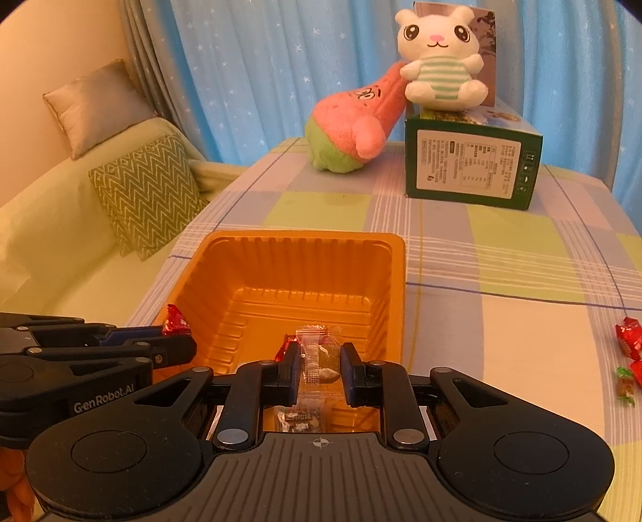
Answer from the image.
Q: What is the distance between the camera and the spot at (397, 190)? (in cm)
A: 45.2 cm
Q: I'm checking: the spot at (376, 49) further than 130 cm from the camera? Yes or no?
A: no
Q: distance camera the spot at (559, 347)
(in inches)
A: 9.0 in
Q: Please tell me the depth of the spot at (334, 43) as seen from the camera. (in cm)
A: 61.6 cm
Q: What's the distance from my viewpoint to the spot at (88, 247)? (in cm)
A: 94.5 cm
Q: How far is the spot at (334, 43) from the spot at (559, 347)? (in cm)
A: 81.7 cm
